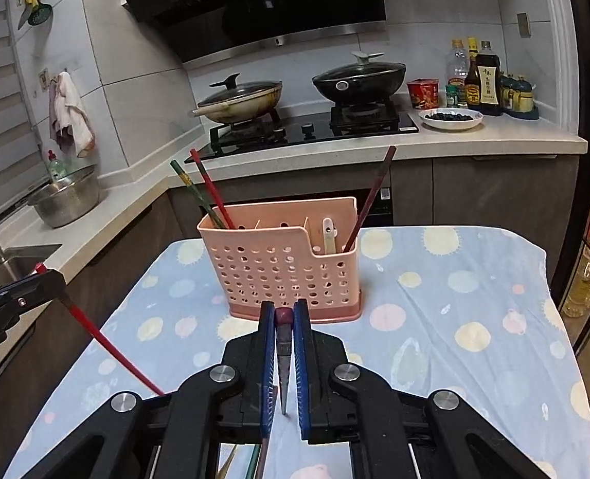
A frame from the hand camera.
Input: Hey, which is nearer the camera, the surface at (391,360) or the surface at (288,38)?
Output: surface at (391,360)
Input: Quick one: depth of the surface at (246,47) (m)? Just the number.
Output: 1.151
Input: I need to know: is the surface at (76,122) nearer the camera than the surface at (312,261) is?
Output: No.
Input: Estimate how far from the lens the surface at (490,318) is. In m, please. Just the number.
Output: 0.341
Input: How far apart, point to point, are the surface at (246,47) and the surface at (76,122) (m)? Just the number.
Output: 0.744
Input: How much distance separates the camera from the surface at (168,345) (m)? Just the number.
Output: 0.407
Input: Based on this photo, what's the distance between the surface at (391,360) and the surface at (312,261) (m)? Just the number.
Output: 0.145
